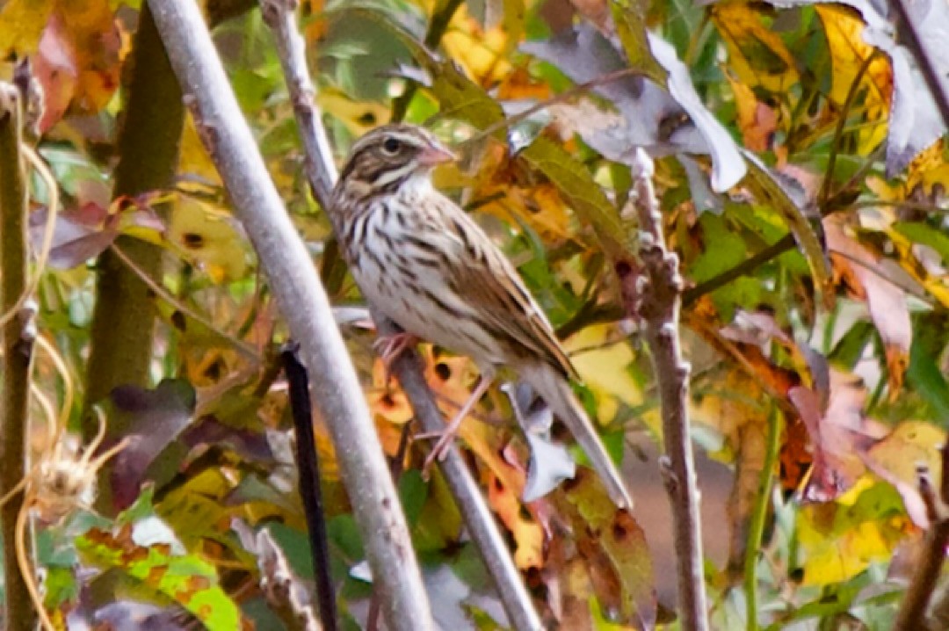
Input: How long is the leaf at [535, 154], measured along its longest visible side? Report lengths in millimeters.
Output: 103
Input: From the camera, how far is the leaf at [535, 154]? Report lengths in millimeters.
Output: 674
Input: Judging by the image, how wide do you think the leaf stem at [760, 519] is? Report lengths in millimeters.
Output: 4
